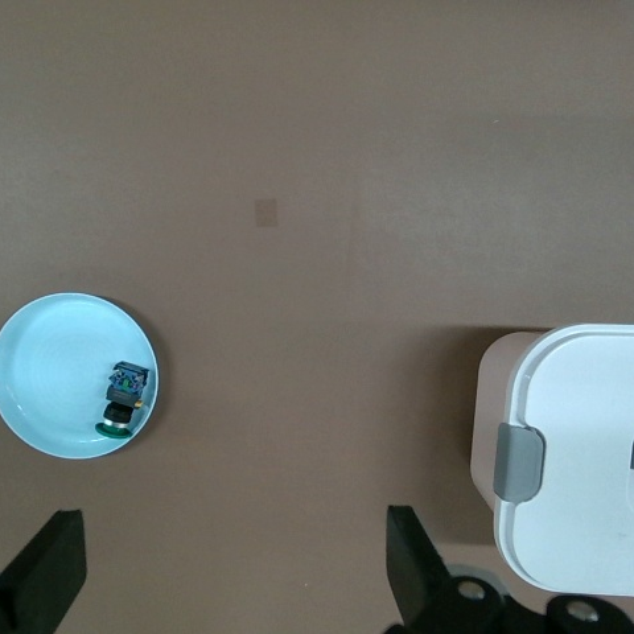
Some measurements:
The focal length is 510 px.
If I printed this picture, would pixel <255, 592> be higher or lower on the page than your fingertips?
lower

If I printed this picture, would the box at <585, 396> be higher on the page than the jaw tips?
yes

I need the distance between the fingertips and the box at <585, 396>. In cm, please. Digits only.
37.3

